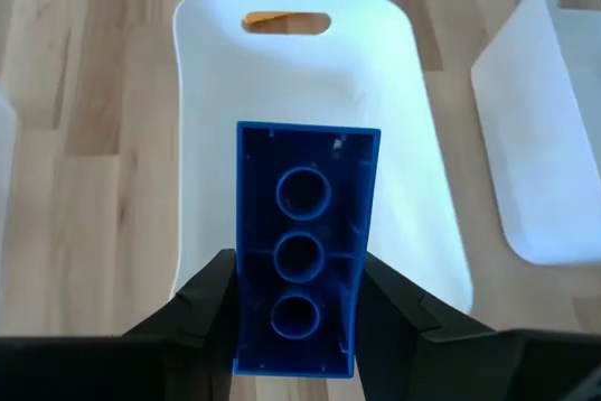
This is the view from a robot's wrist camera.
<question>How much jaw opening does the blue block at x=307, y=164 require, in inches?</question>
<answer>The blue block at x=307, y=164 is roughly 1.2 inches across.</answer>
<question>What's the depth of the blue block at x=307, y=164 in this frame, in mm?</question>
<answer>The distance from the camera to the blue block at x=307, y=164 is 84 millimeters.</answer>
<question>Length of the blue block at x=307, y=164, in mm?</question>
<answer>At full length, the blue block at x=307, y=164 measures close to 61 millimeters.</answer>
